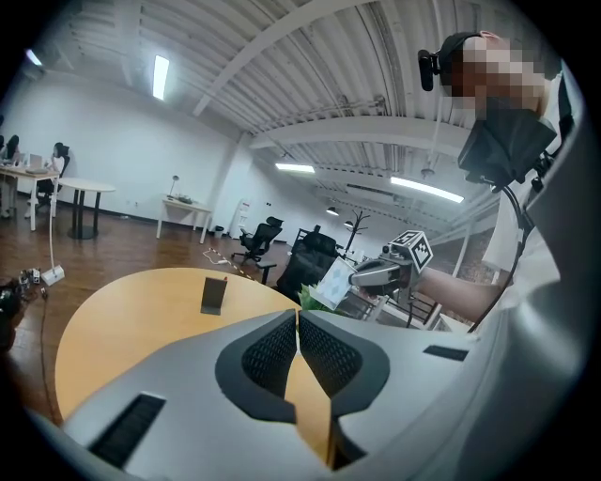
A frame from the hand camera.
the camera and the point at (414, 166) more than 1 metre apart?
A. No
B. Yes
B
the camera and the point at (305, 262) more than 3 metres apart?
A. No
B. Yes
A
the camera and the point at (400, 160) more than 3.5 metres apart?
A. No
B. Yes
A
the camera and the point at (292, 284) more than 2 metres apart?
A. No
B. Yes
A
the camera and the point at (372, 303) more than 1 metre apart?
A. Yes
B. No
A
the camera and the point at (331, 239) more than 0.8 metres apart?
A. No
B. Yes
B
